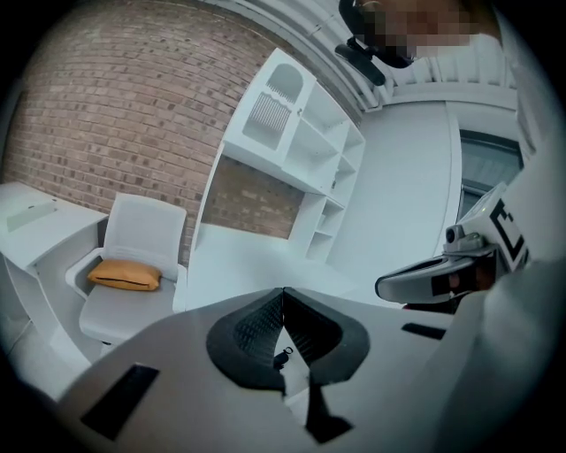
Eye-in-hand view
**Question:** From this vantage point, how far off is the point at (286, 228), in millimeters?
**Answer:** That's 1160 mm.

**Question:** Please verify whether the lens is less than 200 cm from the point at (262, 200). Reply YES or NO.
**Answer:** YES.

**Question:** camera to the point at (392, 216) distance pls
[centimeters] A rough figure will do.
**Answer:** It's 100 cm away.

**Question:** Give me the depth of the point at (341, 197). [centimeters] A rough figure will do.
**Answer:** Roughly 105 cm from the viewpoint.

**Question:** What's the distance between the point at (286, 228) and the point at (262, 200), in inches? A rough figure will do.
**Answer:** Approximately 13 in.

